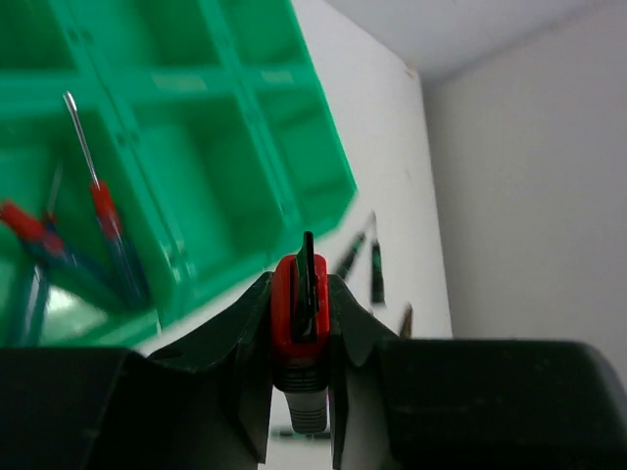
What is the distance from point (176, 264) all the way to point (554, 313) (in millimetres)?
688

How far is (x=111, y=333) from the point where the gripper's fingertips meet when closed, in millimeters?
187

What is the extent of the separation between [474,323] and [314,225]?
0.516 meters

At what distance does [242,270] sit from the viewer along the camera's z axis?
13.98 inches

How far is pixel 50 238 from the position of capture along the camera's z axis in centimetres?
24.2

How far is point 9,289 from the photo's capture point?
0.254 metres

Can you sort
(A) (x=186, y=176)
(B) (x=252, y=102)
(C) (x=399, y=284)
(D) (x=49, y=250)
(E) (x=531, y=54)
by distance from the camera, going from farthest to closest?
(E) (x=531, y=54), (C) (x=399, y=284), (A) (x=186, y=176), (B) (x=252, y=102), (D) (x=49, y=250)

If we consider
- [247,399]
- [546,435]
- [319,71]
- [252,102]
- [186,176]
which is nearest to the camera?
[546,435]

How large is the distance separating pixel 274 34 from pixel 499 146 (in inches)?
21.20

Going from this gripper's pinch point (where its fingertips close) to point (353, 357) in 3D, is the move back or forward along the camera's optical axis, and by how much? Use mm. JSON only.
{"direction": "back", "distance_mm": 81}

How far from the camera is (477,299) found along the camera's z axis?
0.786 metres

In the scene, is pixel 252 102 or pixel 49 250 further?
pixel 252 102

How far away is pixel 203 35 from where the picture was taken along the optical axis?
333mm

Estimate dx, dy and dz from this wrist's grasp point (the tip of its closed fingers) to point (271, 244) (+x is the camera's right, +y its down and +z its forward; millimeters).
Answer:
(-38, -12, 226)

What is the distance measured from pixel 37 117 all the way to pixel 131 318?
0.482 feet

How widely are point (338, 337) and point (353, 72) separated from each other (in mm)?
639

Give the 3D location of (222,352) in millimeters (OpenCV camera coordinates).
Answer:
(-18, 22, 75)

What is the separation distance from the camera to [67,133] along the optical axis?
261mm

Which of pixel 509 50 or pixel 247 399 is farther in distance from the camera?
pixel 509 50

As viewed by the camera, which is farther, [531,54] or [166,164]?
[531,54]

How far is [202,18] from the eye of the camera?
328mm

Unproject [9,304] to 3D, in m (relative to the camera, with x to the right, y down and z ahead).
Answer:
(-0.205, 0.043, 0.253)

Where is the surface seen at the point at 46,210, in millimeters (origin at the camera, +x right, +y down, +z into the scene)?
(-200, -22, 280)

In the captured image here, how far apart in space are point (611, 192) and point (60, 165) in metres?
0.779

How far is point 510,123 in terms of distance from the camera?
2.474 ft

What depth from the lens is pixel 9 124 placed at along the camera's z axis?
22.5cm

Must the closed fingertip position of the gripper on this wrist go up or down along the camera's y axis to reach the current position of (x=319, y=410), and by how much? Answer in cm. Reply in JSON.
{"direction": "down", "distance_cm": 3.8}
